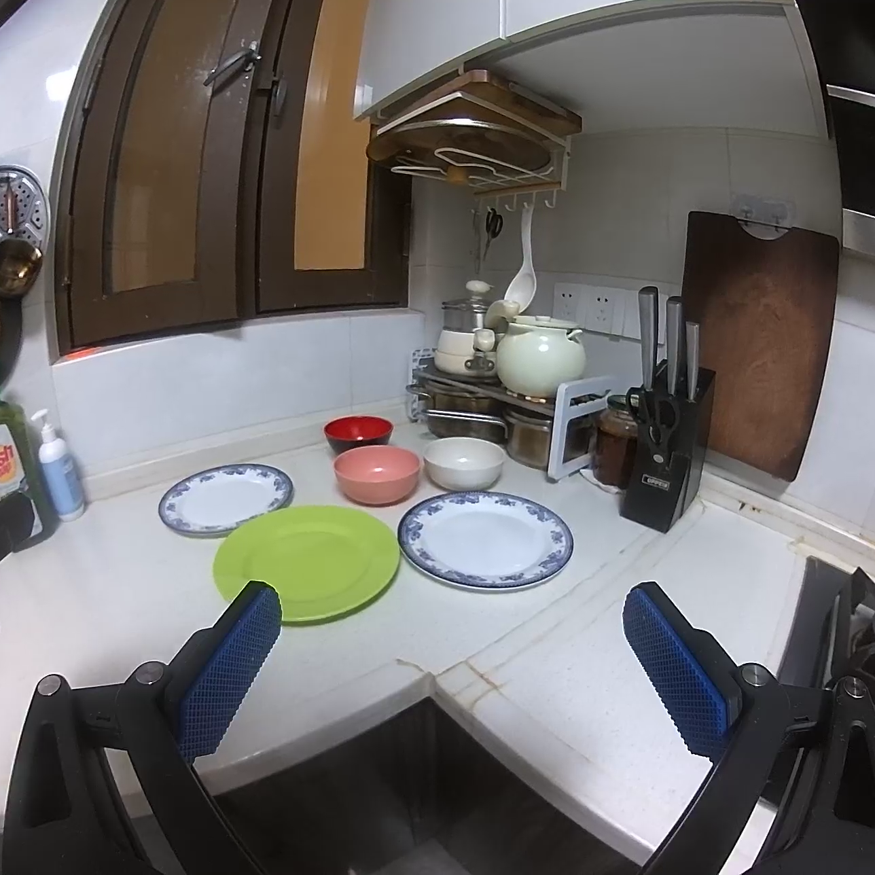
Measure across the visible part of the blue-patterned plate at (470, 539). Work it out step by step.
Real span: about 23.2 cm
Edges: (399, 540), (572, 540)
Apparent span = 572 - 399 = 173 px
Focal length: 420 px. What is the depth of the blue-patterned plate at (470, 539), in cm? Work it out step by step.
Distance = focal length * real span / apparent span = 420 * 23.2 / 173 = 56.3 cm
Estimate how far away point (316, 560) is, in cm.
49.1
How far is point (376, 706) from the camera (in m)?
0.325
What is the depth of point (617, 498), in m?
0.680
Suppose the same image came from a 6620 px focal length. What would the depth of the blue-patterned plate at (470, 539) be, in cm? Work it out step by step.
Distance = focal length * real span / apparent span = 6620 * 23.2 / 173 = 887.8 cm
